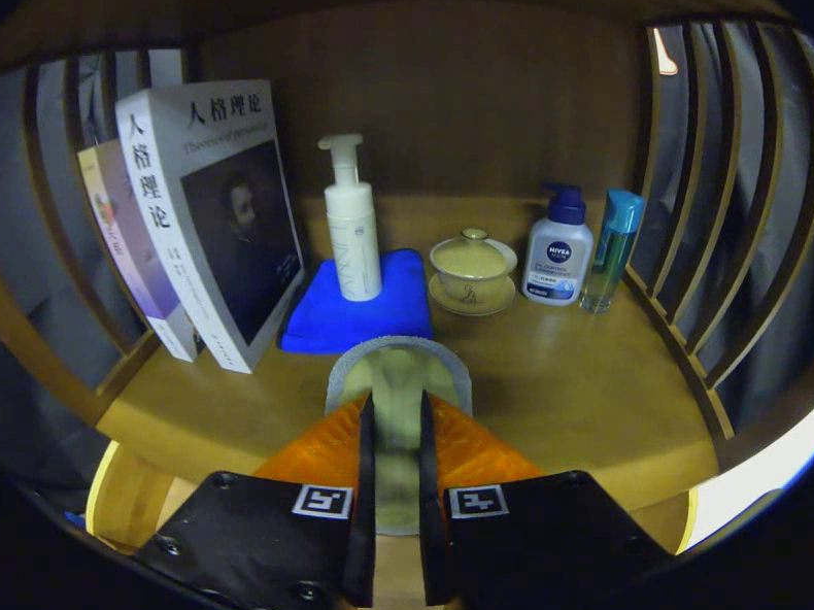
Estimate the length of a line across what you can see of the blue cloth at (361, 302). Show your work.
Real span ≈ 12.4 cm
Edges: (294, 312), (426, 293)
Span in pixels = √((426 - 294)² + (312 - 293)²) = 133 px
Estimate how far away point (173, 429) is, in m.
0.195
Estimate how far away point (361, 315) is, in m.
0.291
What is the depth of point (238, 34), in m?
0.271
